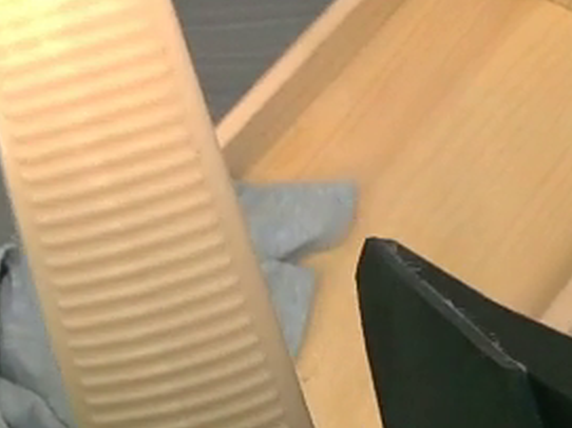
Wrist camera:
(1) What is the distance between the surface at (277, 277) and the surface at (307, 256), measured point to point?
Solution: 3.6 centimetres
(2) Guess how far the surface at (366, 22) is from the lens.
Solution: 58.9 centimetres
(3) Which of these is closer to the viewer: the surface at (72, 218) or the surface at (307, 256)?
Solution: the surface at (72, 218)
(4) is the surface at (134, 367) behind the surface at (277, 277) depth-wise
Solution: no
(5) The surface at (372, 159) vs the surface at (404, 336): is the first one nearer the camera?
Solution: no
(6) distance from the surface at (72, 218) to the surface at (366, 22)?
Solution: 52.0 centimetres
